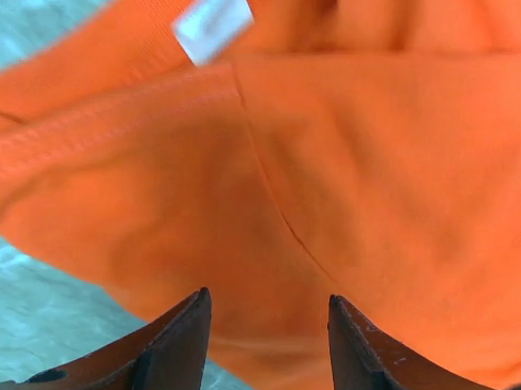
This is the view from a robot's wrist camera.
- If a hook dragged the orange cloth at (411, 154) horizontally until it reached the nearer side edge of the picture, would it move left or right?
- Right.
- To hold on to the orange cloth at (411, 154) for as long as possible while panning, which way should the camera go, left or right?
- Right.
